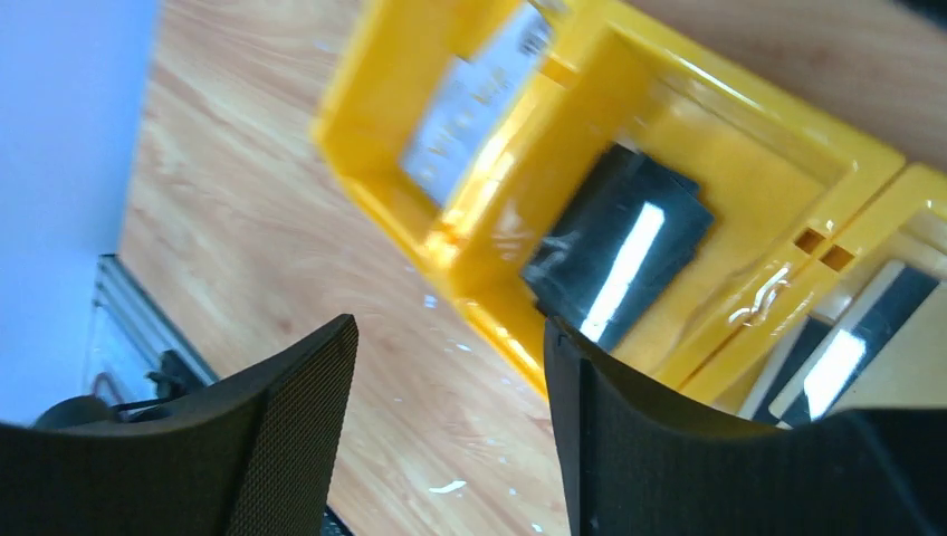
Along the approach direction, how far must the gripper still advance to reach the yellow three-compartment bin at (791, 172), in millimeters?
93

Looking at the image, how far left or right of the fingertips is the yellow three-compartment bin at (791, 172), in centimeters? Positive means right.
+15.4

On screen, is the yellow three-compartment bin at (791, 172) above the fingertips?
yes

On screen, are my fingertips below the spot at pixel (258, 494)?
no

